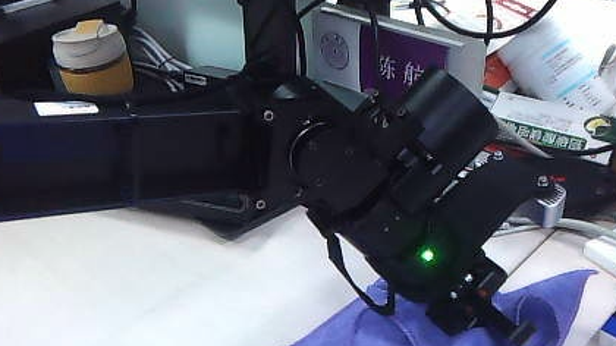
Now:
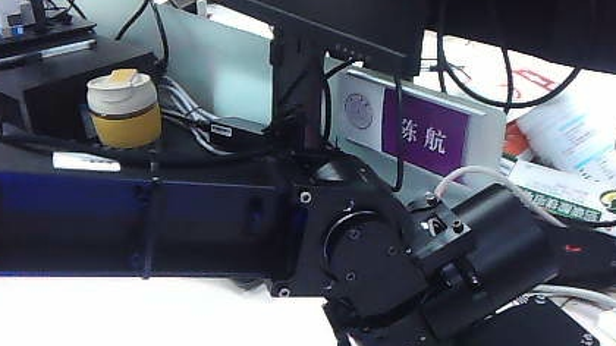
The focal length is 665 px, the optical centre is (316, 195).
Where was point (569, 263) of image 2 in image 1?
[555, 193]
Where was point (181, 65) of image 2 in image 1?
[150, 15]
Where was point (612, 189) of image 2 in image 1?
[596, 116]
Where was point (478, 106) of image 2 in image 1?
[456, 37]
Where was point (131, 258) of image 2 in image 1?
moved
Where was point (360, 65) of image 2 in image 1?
[333, 1]
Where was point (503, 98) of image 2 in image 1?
[483, 29]
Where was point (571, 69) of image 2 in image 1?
out of view
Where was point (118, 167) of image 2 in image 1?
moved
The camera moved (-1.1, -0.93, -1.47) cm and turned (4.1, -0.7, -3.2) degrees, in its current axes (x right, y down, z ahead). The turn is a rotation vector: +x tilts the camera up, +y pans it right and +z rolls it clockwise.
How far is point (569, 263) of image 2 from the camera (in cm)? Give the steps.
Same point in image 1: (555, 193)
Lens distortion: small
Without the rotation = (555, 193) rotated by (-4.1, 0.7, 3.2) degrees = (563, 254)
Disparity in y = 254 - 263 = -9 px, too small to triangulate
Depth ≈ 64.0 cm
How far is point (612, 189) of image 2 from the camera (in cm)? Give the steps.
Same point in image 1: (596, 116)
Lens distortion: small
Without the rotation = (596, 116) rotated by (-4.1, 0.7, 3.2) degrees = (607, 180)
Disparity in y = 180 - 189 = -9 px, too small to triangulate
Depth ≈ 68.9 cm
